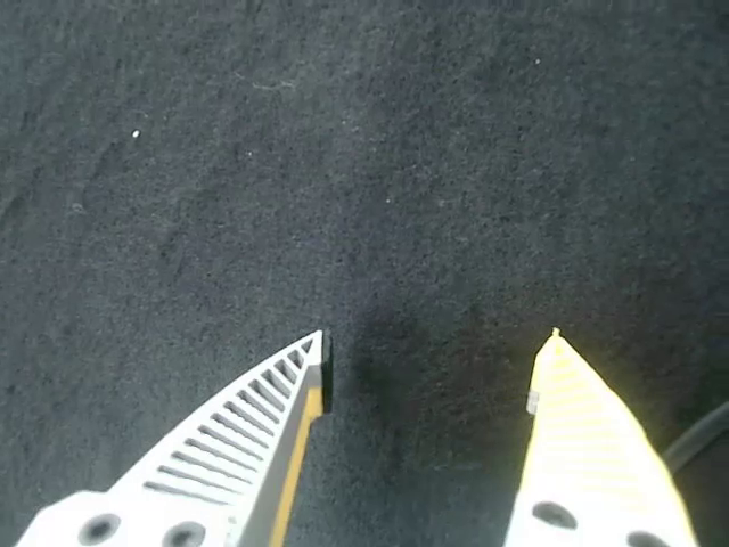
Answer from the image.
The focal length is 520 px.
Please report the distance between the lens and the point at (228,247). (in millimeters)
146 mm
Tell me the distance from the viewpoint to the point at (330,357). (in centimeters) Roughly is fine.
12 cm
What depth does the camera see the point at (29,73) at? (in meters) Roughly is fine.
0.17 m
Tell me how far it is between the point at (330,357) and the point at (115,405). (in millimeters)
78 mm
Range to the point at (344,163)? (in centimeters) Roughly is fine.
14 cm
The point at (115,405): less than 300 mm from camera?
yes
